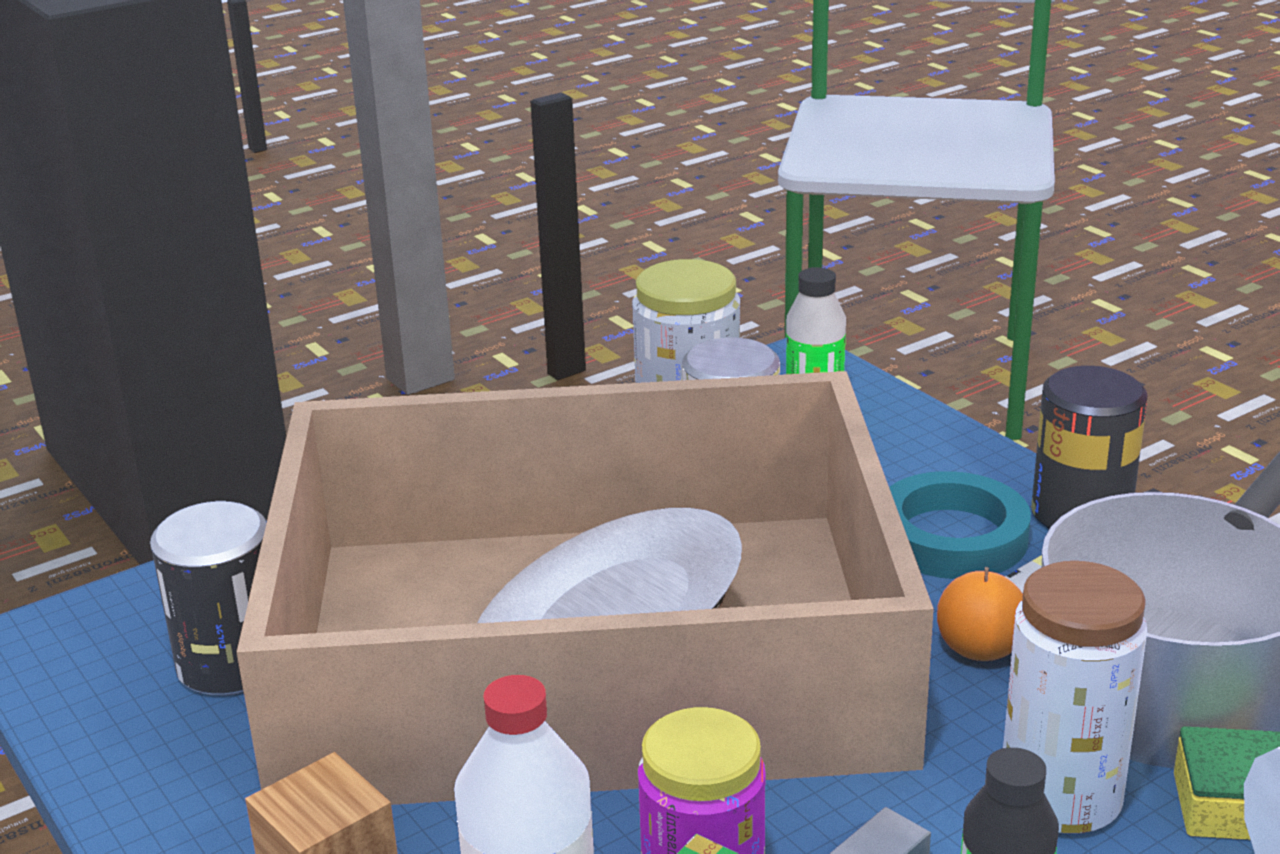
Measured in 3D, the distance from the can at pixel (1086, 439) to the jar at pixel (701, 783) is forty-seven centimetres.
The jar at pixel (701, 783) has a depth from the camera of ninety centimetres.
The actual distance between the spot at (820, 503) and the spot at (388, 221) is close to one hundred eighty-two centimetres.
